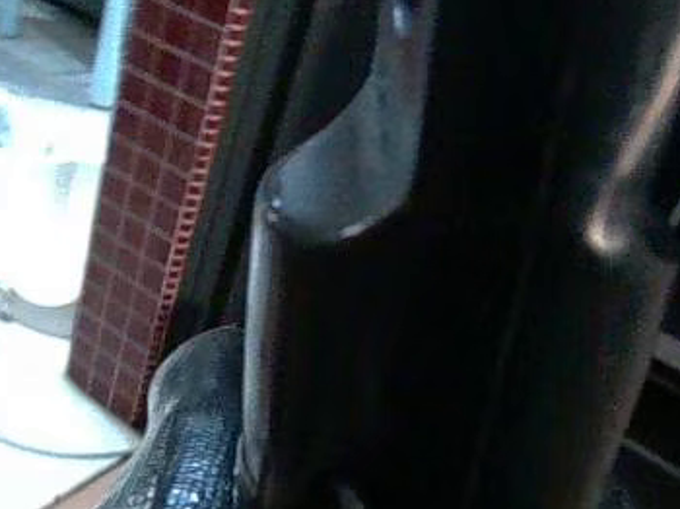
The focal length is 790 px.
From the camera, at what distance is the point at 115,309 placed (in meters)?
1.125

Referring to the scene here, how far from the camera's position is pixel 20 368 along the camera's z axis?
1.195 meters

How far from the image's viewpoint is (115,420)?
3.812 feet

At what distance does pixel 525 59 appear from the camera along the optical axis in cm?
4.7

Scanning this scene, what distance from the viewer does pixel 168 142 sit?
1.014 meters

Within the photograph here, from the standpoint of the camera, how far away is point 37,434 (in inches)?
42.76

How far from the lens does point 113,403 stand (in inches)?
46.03

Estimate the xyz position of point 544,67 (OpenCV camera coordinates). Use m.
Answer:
(0.011, -0.010, 0.047)

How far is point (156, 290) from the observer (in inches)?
42.25

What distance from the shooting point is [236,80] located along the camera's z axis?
3.220 ft
